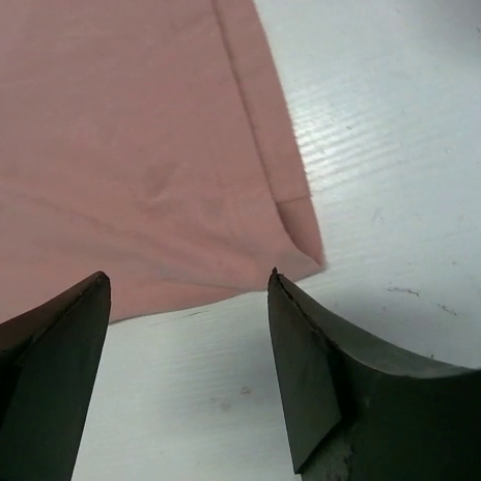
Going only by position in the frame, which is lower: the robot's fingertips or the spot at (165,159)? The robot's fingertips
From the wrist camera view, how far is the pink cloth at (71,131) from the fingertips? Around 0.158 metres
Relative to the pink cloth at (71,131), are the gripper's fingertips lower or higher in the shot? Lower
